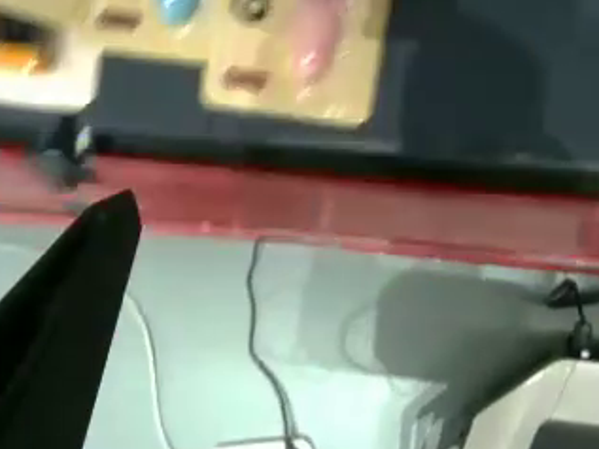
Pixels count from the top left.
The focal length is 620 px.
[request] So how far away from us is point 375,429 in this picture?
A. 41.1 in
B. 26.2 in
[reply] A
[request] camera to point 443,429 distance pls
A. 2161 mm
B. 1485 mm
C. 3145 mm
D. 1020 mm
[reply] D
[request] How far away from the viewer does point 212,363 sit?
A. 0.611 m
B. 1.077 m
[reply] B
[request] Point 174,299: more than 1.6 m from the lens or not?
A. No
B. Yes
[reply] A
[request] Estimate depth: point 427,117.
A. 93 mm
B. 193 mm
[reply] B
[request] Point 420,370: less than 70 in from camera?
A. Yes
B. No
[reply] A
